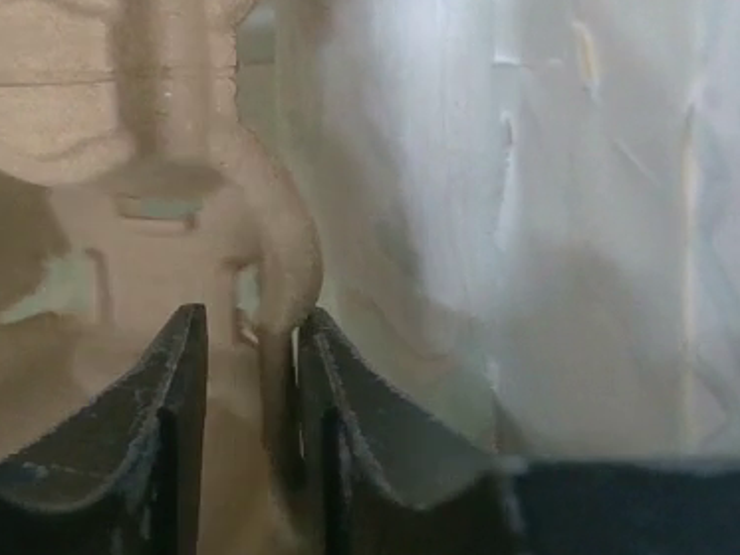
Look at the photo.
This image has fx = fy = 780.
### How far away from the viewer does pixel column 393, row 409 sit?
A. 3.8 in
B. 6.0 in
A

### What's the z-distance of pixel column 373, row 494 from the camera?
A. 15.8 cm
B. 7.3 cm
B

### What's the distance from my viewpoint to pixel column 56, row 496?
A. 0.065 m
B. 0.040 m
A

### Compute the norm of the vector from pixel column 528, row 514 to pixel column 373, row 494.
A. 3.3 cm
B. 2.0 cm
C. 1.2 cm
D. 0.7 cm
A

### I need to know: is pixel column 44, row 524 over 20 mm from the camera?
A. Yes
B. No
A

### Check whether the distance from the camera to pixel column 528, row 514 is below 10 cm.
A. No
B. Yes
B

